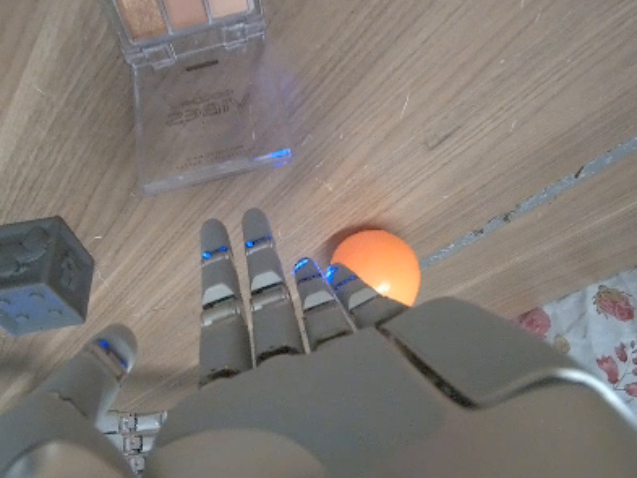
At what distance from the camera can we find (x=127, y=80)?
18.4cm

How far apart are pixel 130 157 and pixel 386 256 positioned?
198 mm

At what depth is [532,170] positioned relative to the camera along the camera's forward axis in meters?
0.326

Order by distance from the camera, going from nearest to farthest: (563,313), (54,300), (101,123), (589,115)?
1. (101,123)
2. (54,300)
3. (589,115)
4. (563,313)

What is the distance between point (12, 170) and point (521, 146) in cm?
35.0

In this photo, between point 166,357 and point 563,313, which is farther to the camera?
point 563,313

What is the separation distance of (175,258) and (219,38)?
17.8 centimetres

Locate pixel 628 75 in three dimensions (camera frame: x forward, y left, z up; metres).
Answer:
(0.274, -0.194, 0.095)

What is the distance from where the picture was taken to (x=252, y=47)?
0.190 meters

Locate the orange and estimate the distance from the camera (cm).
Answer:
(378,266), 29.3 cm

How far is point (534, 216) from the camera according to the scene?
378 millimetres

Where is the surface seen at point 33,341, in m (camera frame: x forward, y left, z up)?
(0.343, 0.307, -0.101)

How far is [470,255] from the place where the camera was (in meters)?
0.408

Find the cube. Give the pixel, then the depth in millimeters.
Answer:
(26, 279), 205 millimeters

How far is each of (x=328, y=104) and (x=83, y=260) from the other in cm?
21.3

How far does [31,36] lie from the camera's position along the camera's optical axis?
6.22 inches

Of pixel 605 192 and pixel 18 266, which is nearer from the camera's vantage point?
pixel 18 266

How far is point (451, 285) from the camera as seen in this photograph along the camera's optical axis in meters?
0.453

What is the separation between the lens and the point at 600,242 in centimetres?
44.8
